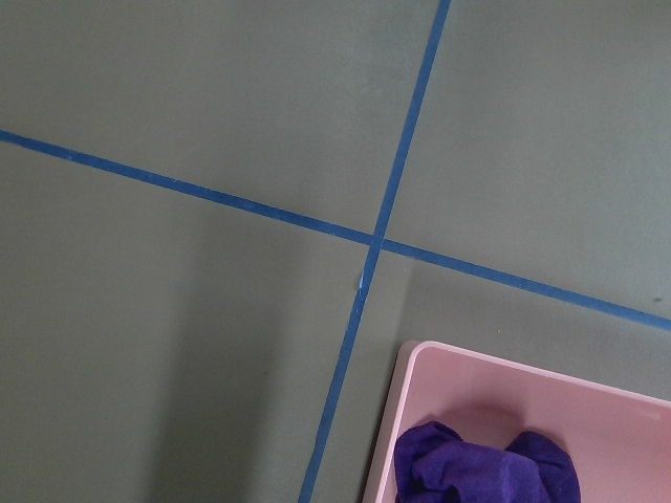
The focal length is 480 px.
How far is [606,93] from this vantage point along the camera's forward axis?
450 millimetres

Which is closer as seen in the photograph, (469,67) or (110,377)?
(110,377)

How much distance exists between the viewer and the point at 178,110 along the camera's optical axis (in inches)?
17.41

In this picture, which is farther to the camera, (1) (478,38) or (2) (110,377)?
(1) (478,38)

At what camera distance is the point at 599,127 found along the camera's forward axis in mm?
447

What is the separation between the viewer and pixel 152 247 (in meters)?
0.430

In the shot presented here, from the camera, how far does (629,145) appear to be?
1.465 feet

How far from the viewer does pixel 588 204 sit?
44.1 cm

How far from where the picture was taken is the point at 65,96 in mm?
441

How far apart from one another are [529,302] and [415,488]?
0.616 feet

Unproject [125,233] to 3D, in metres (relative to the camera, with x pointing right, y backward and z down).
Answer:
(-0.188, -0.431, -0.015)

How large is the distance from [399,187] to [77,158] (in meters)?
0.293

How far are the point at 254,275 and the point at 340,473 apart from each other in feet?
0.614

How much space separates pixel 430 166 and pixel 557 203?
12.0 cm

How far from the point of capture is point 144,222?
433 millimetres

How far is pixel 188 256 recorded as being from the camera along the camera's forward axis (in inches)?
16.95

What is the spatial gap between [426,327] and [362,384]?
75 mm

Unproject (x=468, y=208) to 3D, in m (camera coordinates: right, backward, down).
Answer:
(0.119, -0.439, -0.038)

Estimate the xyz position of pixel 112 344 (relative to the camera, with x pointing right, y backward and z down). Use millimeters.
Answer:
(-195, -421, 82)

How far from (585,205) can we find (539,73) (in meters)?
0.130
